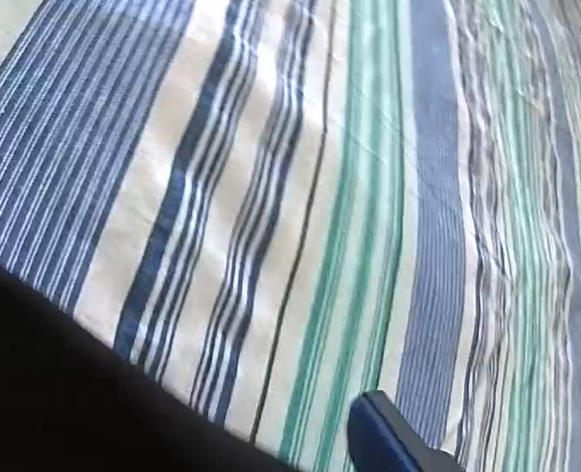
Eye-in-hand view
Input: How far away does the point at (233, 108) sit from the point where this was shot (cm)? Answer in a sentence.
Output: The range from the camera to the point at (233, 108) is 16.0 cm.
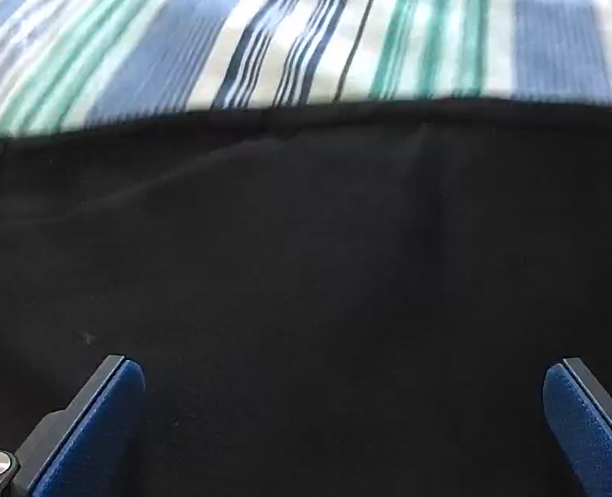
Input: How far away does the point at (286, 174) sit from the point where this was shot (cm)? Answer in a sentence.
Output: The range from the camera to the point at (286, 174) is 16.1 cm.
